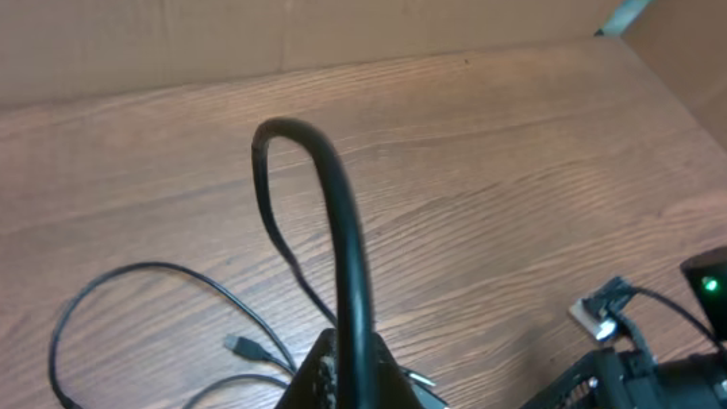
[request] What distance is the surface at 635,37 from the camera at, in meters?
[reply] 0.893
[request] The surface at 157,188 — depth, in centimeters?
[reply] 49.3
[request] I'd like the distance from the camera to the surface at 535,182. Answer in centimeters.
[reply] 64.1
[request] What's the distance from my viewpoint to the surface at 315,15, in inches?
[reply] 22.5
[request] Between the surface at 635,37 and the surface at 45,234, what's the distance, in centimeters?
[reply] 106.0
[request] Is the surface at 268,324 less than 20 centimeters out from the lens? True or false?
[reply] false
